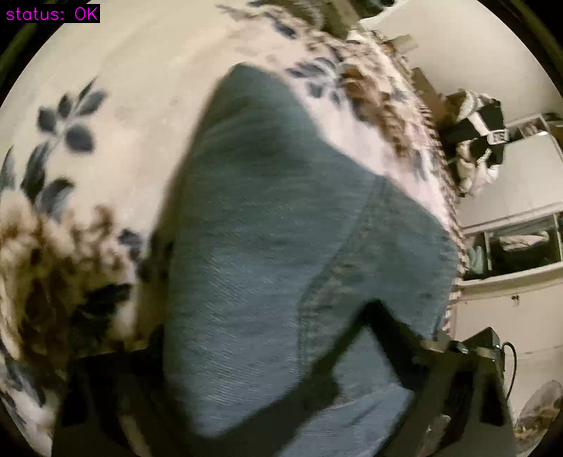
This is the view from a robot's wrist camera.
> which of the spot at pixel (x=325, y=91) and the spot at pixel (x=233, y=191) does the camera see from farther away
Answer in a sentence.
Seen from the camera, of the spot at pixel (x=325, y=91) and the spot at pixel (x=233, y=191) the further one is the spot at pixel (x=325, y=91).
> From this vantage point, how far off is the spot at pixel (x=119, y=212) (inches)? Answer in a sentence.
The range from the camera to the spot at pixel (x=119, y=212) is 2.5 inches.
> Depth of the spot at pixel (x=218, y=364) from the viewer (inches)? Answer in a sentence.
Relative to the camera, the spot at pixel (x=218, y=364) sits at a depth of 2.6 inches.
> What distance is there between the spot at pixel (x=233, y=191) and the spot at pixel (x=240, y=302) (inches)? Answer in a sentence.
The segment joining the spot at pixel (x=233, y=191) and the spot at pixel (x=240, y=302) has a length of 1.6 inches.
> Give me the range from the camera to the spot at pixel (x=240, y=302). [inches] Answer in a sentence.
In camera coordinates, the spot at pixel (x=240, y=302) has a depth of 3.0 inches.
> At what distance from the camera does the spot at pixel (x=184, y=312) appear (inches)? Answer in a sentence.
In this image, the depth of the spot at pixel (x=184, y=312) is roughly 2.6 inches.
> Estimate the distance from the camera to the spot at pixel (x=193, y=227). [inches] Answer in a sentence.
By my estimate, the spot at pixel (x=193, y=227) is 2.8 inches from the camera.
